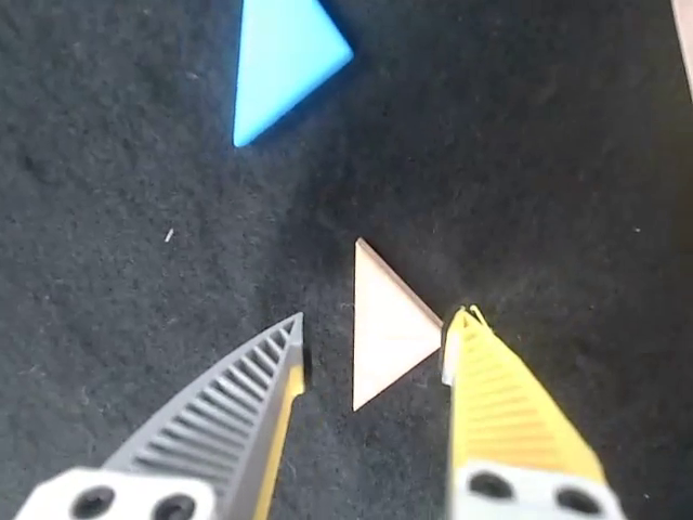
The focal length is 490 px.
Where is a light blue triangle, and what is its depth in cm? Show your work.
Location: (284, 60)
Endpoints: (237, 70), (331, 76)
Size in pixels = √((331 − 237)² + (76 − 70)²) = 94 px
Real size ≈ 2.0 cm
Depth = focal length × real size ÷ size in pixels = 490 × 2.0 ÷ 94 = 10.4 cm
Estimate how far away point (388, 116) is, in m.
0.116
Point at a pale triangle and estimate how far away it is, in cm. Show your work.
Location: (389, 330)
Endpoints: (354, 324), (442, 325)
Size in pixels = √((442 − 354)² + (325 − 324)²) = 88 px
Real size ≈ 2.4 cm
Depth = focal length × real size ÷ size in pixels = 490 × 2.4 ÷ 88 = 13.4 cm
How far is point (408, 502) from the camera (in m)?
0.155
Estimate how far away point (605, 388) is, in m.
0.137
